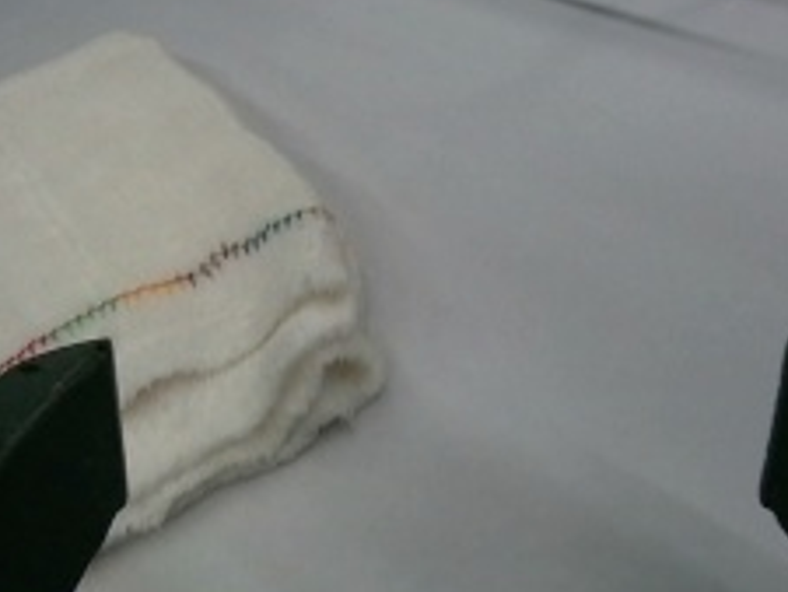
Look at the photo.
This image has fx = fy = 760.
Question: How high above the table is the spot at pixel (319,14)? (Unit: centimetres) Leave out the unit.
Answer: 0.0

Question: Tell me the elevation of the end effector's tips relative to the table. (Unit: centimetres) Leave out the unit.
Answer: 3.1

